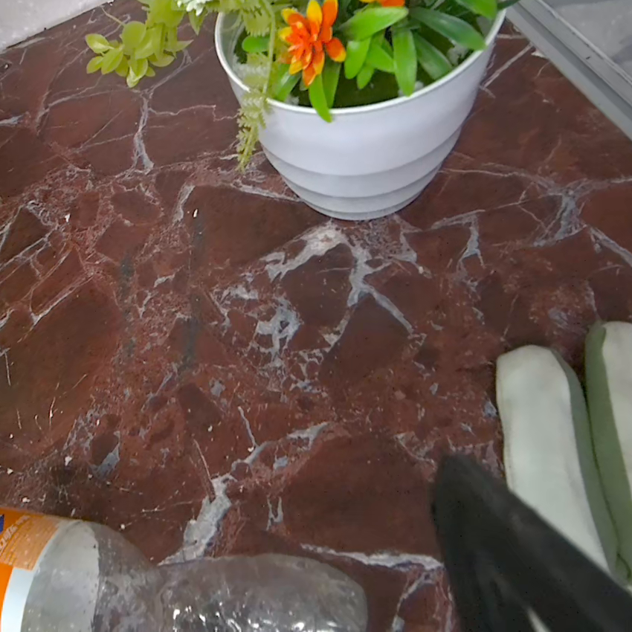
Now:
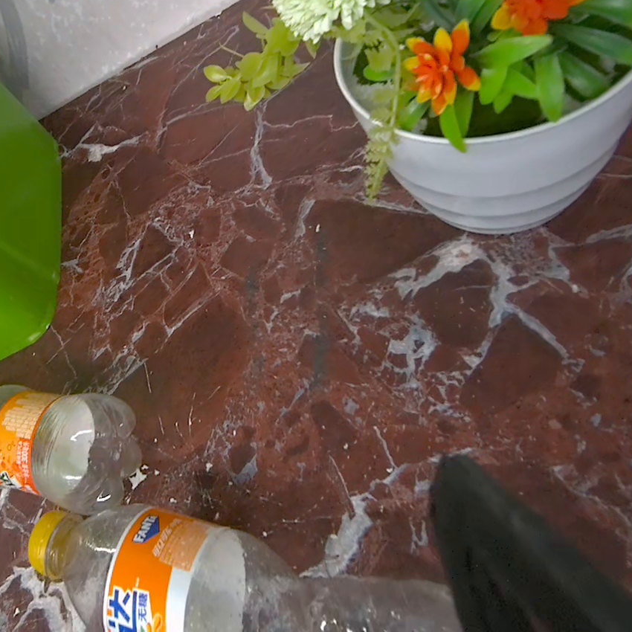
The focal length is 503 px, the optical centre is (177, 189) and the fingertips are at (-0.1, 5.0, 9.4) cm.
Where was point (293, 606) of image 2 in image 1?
[146, 599]
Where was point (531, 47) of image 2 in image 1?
[390, 18]
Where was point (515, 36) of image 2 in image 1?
[377, 7]
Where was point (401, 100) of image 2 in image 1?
[275, 70]
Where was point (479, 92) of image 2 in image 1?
[345, 64]
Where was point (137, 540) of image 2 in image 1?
out of view
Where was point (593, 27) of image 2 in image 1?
[443, 11]
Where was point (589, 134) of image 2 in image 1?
[436, 115]
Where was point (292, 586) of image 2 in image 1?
[148, 578]
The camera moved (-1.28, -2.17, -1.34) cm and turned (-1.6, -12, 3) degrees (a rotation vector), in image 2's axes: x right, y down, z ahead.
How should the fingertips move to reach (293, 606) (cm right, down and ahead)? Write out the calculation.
Same point in image 1: (146, 599)
Lens distortion: small, but non-square pixels can throw off triangulation
Depth ≈ 21.7 cm
Right of the camera ≈ 5.0 cm
Down from the camera ≈ 16.9 cm
Offset = (right, down, depth) − fingertips = (5.0, 16.9, 21.7) − (-0.1, 5.0, 9.4) = (5.1, 11.9, 12.3) cm
Would closing now pinch that exact spot? no
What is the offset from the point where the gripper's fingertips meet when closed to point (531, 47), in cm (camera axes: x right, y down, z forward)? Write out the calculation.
Same point in image 1: (390, 18)
Lens distortion: small
With the camera's turn undone = (390, 18) rotated by (1.6, 12, -3) degrees = (520, -35)
Disparity in y = -35 − 47 = -82 px
Pixels from centre = -35 − 189 = -224 px
Depth = (focal length × move down − pixels from centre × move ahead) ÷ disparity = (503 × (-2.17) − (-224) × (-1.34)) ÷ (-82) = (-1091.51 − 300.16) ÷ (-82) = -1391.67 ÷ (-82) = 17.0 cm
Right of the camera ≈ 12.0 cm
Down from the camera ≈ -4.5 cm
Offset = (right, down, depth) − fingertips = (12.0, -4.5, 17.0) − (-0.1, 5.0, 9.4) = (12.1, -9.5, 7.6) cm
Would closing now pinch that exact spot? no
